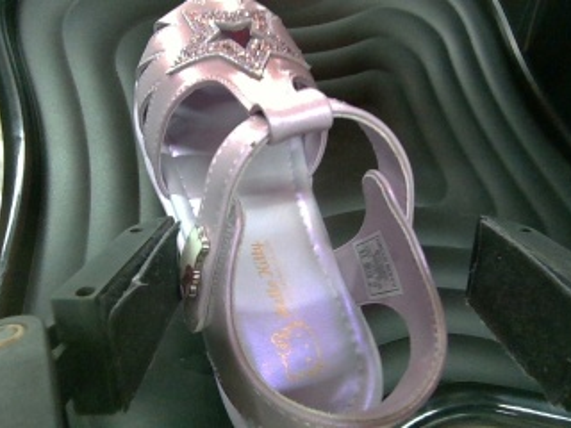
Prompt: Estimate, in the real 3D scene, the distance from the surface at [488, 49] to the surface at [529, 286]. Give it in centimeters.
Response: About 19.8 cm

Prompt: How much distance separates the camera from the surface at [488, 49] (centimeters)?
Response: About 22.4 cm

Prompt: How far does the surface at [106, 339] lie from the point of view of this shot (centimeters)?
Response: About 6.5 cm

